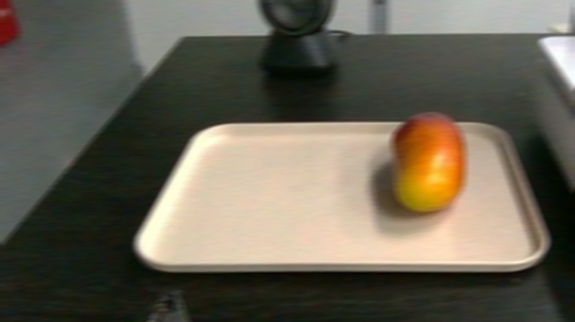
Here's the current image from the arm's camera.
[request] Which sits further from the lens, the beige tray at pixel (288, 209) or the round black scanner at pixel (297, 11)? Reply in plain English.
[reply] It's the round black scanner.
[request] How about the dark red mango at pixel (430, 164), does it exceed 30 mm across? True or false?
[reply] true
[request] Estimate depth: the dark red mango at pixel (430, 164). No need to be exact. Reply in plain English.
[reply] It's 472 mm away.
